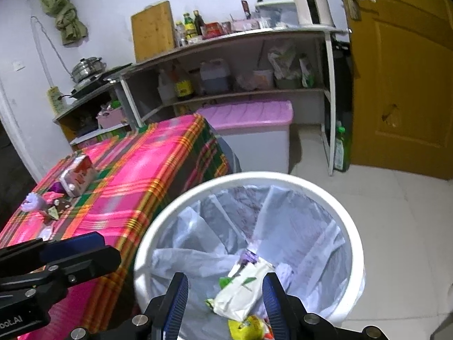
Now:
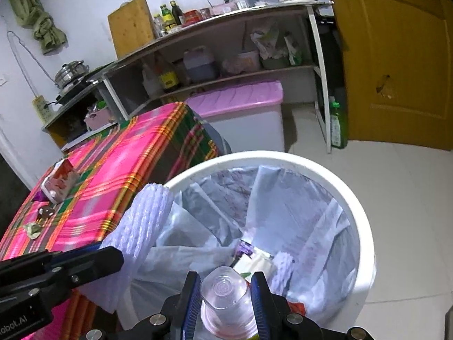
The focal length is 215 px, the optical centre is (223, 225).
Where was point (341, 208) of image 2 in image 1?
[339, 228]
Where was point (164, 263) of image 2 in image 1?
[179, 264]
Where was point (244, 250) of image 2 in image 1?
[250, 259]
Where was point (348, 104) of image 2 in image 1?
[354, 129]
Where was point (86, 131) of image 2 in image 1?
[97, 129]
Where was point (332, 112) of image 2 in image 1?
[337, 136]
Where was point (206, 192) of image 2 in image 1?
[221, 204]
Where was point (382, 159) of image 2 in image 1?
[381, 185]
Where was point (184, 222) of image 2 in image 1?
[199, 229]
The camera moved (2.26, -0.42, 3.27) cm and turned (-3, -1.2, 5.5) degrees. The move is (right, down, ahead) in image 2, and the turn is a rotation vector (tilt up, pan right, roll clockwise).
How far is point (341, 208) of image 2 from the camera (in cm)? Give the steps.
Same point in image 1: (339, 228)
Lens distortion: too large to triangulate
Depth by eye ≈ 17.9 cm
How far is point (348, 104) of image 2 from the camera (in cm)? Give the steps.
Same point in image 1: (354, 129)
Lens distortion: too large to triangulate
Depth by eye ≈ 77.7 cm
